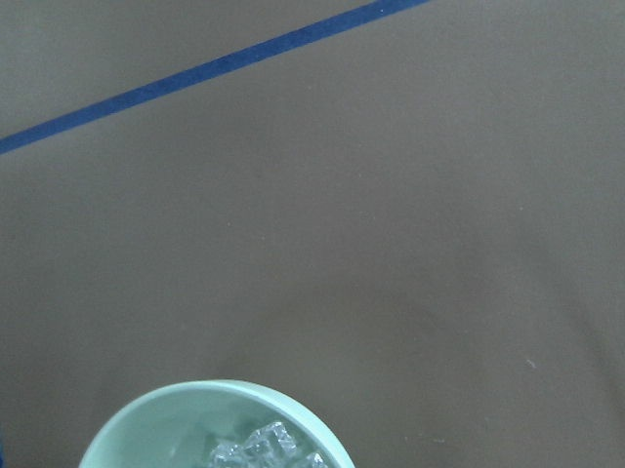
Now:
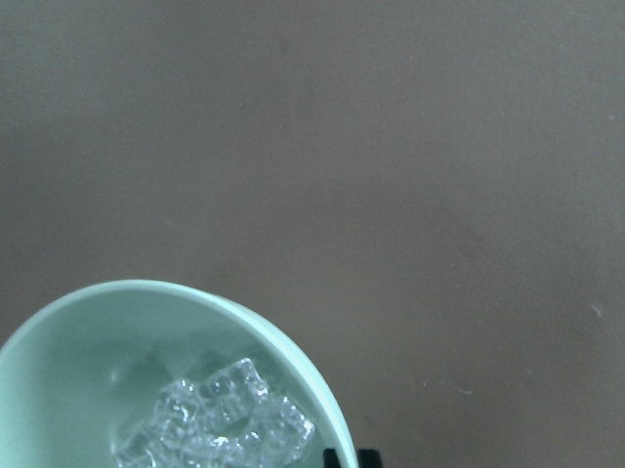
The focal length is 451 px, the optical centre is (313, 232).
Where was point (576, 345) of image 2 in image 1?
[519, 393]
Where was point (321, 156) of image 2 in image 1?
[300, 260]
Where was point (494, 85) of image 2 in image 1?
[428, 191]
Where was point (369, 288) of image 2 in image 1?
[352, 364]
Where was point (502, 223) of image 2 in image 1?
[449, 301]
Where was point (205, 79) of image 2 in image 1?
[197, 205]
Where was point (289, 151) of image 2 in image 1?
[273, 259]
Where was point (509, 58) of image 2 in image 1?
[436, 168]
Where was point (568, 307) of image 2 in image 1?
[509, 363]
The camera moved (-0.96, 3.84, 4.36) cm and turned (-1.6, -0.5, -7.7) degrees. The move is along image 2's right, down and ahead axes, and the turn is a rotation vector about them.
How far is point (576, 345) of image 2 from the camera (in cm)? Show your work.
In image 1: (519, 393)
Lens distortion: small
Without the rotation = (519, 393) rotated by (1.6, 0.5, 7.7) degrees = (499, 406)
Parallax in x = 499 − 576 = -77 px
Pixels from centre = 499 − 313 = 186 px
Depth = (focal length × move right − pixels from centre × move ahead) ÷ parallax = (451 × (-0.96) − 186 × 4.36) ÷ (-77) = (-432.96 − 810.96) ÷ (-77) = -1243.92 ÷ (-77) = 16.2 cm
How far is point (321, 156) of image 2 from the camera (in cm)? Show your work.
In image 1: (300, 260)
Lens distortion: small
Without the rotation = (300, 260) rotated by (1.6, 0.5, 7.7) degrees = (301, 246)
Parallax in y = 246 − 156 = 90 px
Pixels from centre = 246 − 232 = 14 px
Depth = (focal length × move down − pixels from centre × move ahead) ÷ parallax = (451 × 3.84 − 14 × 4.36) ÷ 90 = (1731.84 − 61.04) ÷ 90 = 1670.8 ÷ 90 = 18.6 cm
